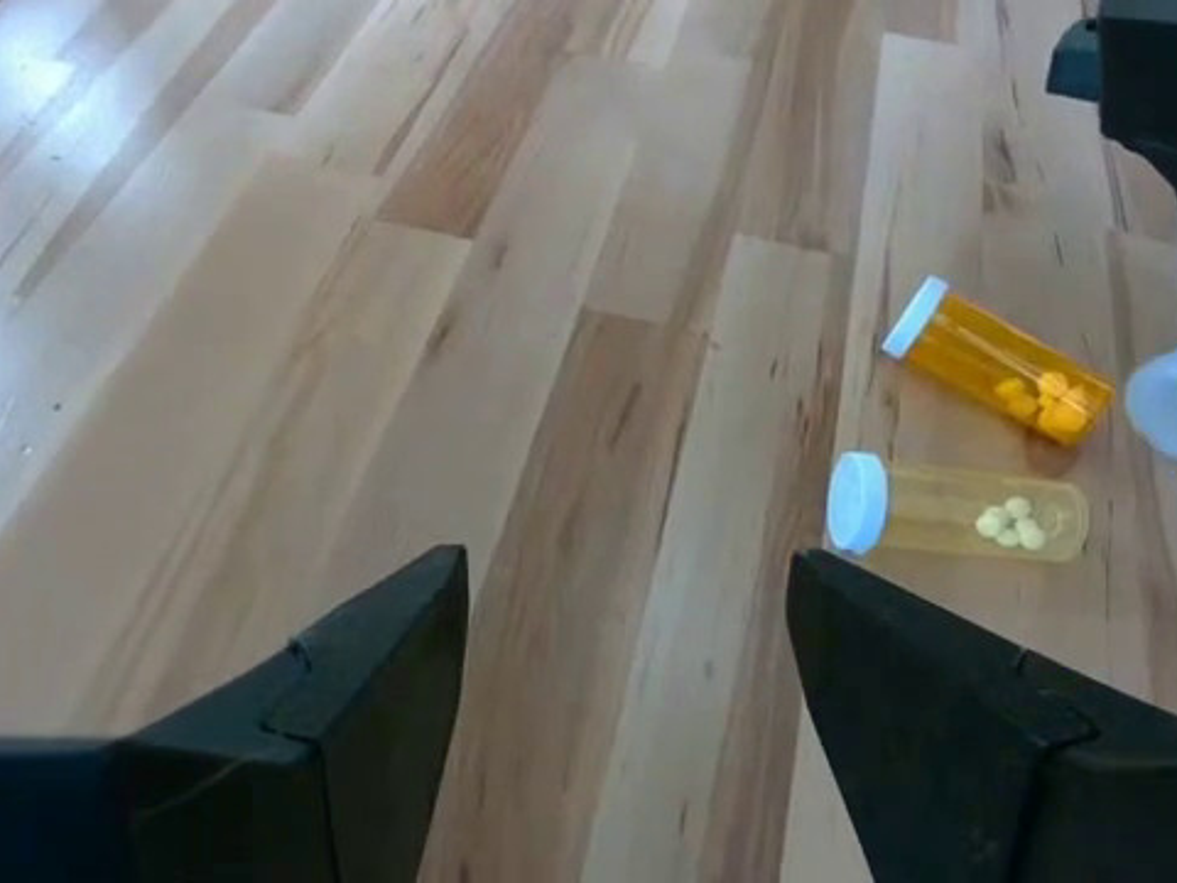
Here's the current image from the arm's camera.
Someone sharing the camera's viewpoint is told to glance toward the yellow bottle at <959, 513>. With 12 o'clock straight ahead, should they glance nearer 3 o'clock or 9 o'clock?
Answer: 3 o'clock
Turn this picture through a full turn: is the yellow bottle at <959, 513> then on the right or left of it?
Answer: Right
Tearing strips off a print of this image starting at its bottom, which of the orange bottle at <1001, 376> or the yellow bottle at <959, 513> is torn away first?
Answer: The yellow bottle
